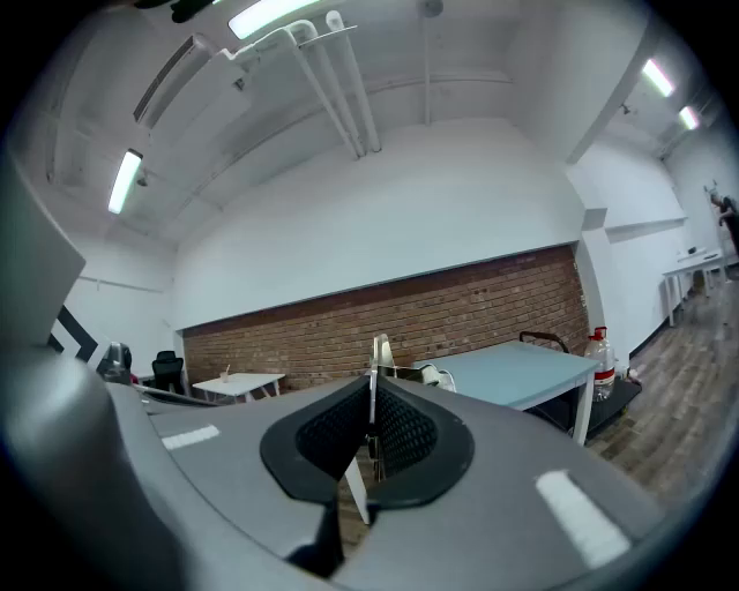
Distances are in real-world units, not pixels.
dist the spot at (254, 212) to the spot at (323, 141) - 3.8 ft.
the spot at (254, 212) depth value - 5.8 ft.
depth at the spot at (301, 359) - 5.0 ft.
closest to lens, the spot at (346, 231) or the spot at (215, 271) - The spot at (346, 231).
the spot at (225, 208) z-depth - 6.4 ft.
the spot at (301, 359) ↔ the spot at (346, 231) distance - 4.1 ft.
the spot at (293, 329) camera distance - 5.2 ft.
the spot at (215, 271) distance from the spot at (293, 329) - 4.8 ft.
